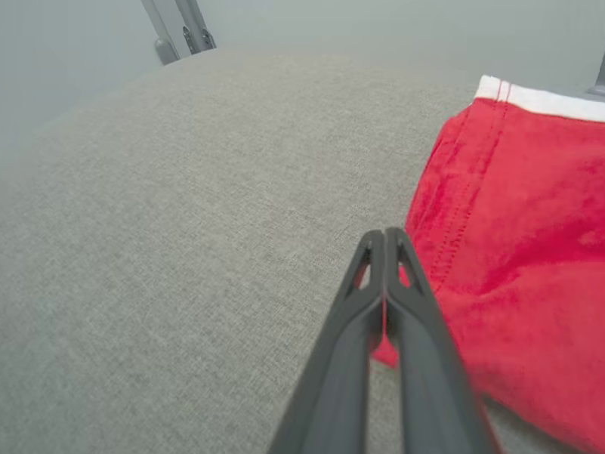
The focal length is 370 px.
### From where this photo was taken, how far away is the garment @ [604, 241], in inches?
4.9 in.

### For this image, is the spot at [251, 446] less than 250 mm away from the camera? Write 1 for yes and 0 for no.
1

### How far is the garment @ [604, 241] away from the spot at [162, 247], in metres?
0.228 m.

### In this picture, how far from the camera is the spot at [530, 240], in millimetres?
132 mm.

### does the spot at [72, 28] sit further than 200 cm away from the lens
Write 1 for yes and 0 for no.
0

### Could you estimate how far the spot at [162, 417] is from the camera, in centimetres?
17.0 cm.

